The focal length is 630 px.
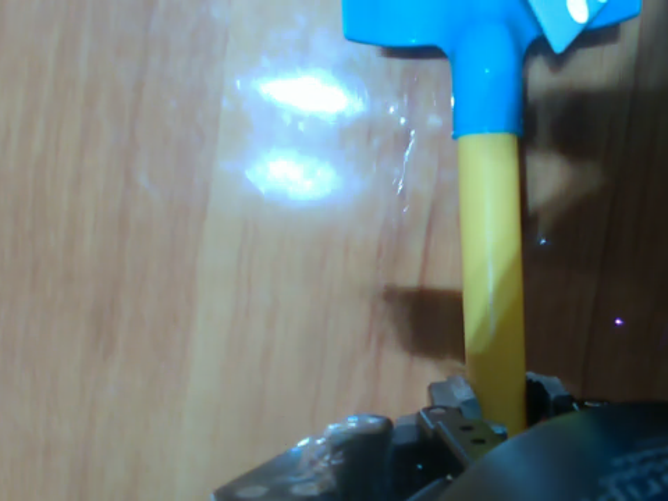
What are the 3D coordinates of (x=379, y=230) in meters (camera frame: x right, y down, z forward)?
(0.020, -0.009, 0.285)

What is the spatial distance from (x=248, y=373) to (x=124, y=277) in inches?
2.88

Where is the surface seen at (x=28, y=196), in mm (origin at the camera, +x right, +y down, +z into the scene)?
(-138, -24, 301)

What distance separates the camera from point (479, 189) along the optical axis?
181 millimetres

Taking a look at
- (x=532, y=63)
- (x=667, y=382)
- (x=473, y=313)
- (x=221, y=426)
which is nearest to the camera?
(x=473, y=313)

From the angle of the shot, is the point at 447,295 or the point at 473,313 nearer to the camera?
the point at 473,313

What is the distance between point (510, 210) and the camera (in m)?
0.18

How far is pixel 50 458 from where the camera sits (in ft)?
1.07

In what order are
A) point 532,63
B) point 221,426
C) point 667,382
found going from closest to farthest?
point 532,63 < point 667,382 < point 221,426

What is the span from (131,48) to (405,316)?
169 millimetres

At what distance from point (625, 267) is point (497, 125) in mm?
132

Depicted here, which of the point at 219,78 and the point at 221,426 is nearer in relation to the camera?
the point at 219,78

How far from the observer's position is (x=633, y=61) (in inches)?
10.12

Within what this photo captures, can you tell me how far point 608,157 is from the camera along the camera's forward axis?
0.873 ft

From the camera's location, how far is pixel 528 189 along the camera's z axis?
0.27 metres

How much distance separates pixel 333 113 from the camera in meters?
0.28

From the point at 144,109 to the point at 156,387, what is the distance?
0.13m

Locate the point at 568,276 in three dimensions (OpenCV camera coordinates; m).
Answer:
(0.106, 0.012, 0.278)

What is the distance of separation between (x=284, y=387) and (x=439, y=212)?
0.11m

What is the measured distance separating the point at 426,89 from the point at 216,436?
193 millimetres

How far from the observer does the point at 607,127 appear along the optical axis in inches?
10.38

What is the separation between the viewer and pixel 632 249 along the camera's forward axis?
0.894ft

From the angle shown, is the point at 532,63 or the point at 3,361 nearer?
the point at 532,63
